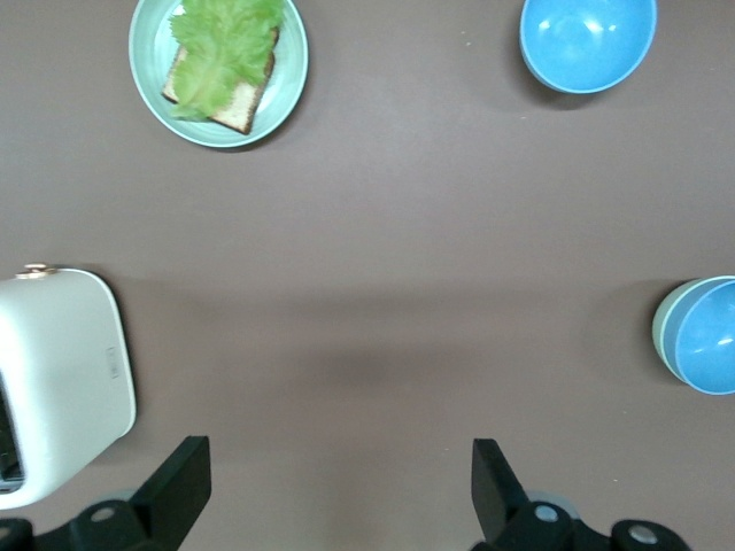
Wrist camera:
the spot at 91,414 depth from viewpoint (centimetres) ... 50.4
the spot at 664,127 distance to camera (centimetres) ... 51.2
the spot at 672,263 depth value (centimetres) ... 54.4
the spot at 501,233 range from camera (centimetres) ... 54.3
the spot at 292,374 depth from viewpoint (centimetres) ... 58.8
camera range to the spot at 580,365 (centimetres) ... 57.4
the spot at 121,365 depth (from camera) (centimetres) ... 56.5
